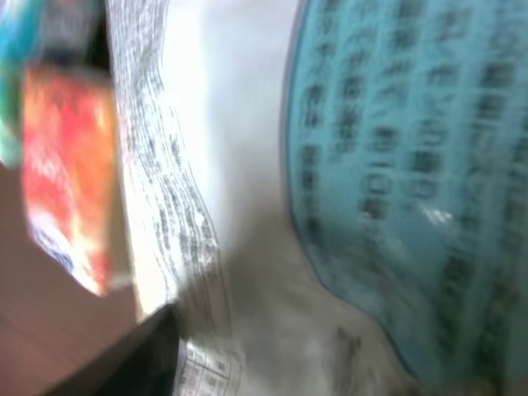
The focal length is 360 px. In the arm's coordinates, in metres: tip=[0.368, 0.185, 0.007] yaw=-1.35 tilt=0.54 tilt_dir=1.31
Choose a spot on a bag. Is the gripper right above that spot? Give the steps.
Bag: at (318, 254)
Where the gripper would land: (298, 327)
Error right in the image ≈ 0.017 m
Error up in the image ≈ 0.030 m
Image right, in the arm's axes = (cos(yaw), sin(yaw)) = (cos(-1.35), sin(-1.35)) = (0.219, -0.976)
Image up, in the arm's axes = (-sin(yaw), cos(yaw)) = (0.976, 0.219)
Move = error right × image right + error up × image up = 0.017 × (0.219, -0.976) + 0.030 × (0.976, 0.219) = (0.033, -0.010) m
Target = tip + move = (0.368, 0.185) + (0.033, -0.010) = (0.401, 0.175) m
Length of the move = √(0.033² + (-0.010)²) = 0.034 m
Lined up (within 0.02 m)? 0.034 ≥ 0.02, so no
